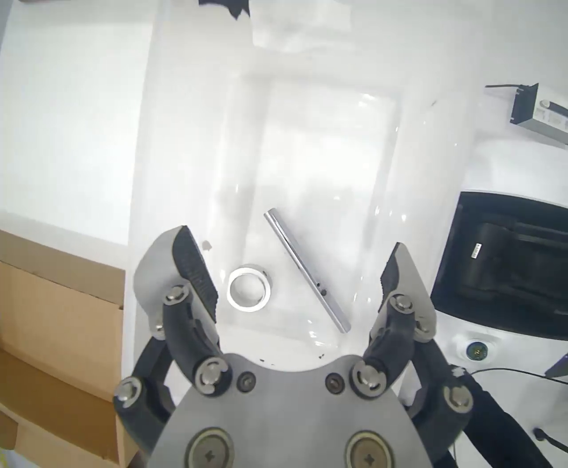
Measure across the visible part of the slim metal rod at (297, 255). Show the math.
Real size ≈ 15.2 cm
Endpoints: (268, 210), (347, 331)
Size in pixels = sqrt((347 - 268)^2 + (331 - 210)^2) = 145 px
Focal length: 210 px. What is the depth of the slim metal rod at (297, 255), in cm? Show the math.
Distance from the camera = focal length * real size / size in pixels = 210 * 15.2 / 145 = 22.0 cm
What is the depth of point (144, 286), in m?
0.091
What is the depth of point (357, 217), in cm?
21.2
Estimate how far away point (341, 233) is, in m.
0.216
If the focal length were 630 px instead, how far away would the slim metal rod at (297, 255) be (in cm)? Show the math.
Distance from the camera = focal length * real size / size in pixels = 630 * 15.2 / 145 = 66.0 cm
